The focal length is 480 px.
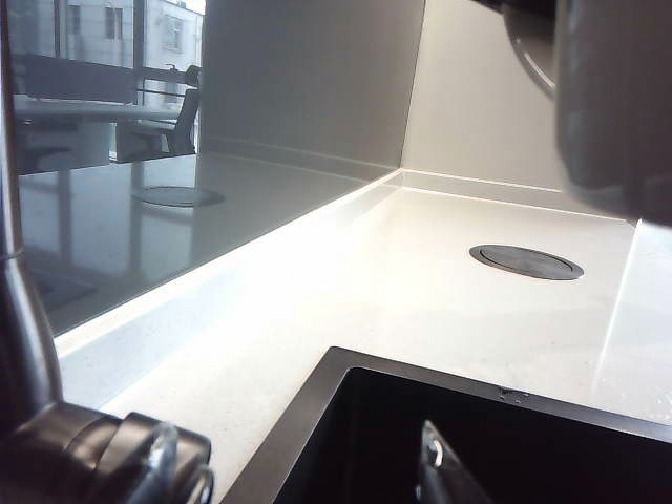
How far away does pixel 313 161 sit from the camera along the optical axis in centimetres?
69.4

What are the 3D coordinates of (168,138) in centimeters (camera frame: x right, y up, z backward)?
(-13.8, 9.0, -37.5)

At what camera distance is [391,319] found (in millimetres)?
491

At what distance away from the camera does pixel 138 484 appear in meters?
0.080

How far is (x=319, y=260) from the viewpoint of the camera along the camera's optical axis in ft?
2.165

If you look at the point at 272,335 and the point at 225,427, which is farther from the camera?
the point at 272,335

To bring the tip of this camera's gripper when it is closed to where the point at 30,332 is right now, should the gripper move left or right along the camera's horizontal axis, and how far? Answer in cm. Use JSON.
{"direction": "left", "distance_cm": 10.2}

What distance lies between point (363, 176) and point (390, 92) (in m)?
0.232

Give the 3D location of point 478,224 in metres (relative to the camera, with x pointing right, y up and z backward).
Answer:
(0.289, 0.063, -1.034)

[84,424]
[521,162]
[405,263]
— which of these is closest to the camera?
[84,424]

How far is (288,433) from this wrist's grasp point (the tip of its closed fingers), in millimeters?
215

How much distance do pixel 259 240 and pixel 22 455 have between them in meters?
0.379

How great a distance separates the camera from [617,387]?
1.330 feet

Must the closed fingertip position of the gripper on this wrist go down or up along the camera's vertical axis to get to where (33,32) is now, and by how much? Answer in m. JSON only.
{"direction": "up", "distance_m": 0.154}

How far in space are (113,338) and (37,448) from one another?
0.166m

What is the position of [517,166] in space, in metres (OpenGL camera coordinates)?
(0.473, 0.239, -1.314)

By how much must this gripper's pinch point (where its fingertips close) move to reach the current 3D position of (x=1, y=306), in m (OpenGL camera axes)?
(-0.105, 0.020, -0.064)

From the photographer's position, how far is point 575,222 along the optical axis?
47.99 inches

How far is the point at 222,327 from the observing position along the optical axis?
1.419 feet

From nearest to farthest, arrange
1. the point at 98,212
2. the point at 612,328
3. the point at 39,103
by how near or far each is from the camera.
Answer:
1. the point at 39,103
2. the point at 98,212
3. the point at 612,328

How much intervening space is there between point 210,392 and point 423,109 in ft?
3.787

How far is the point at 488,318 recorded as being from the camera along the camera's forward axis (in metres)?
0.523

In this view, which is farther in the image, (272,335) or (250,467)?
(272,335)

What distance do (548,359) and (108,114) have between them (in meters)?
0.412

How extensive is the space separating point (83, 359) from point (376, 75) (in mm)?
806

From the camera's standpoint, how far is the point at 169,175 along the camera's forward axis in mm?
385
